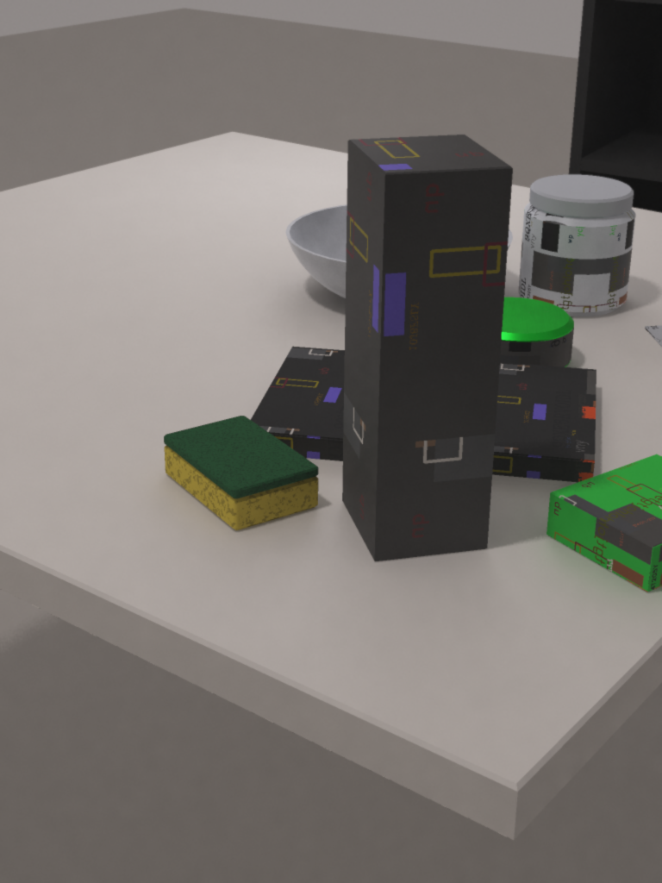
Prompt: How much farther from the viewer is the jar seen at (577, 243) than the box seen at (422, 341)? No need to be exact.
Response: ~0.37 m

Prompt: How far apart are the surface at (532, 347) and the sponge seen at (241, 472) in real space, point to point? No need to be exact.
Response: ~0.28 m

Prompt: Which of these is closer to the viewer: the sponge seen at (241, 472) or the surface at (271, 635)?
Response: the surface at (271, 635)

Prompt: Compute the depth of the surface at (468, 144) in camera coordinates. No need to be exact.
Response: ~0.71 m

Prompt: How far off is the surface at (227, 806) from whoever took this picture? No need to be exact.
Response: ~1.47 m

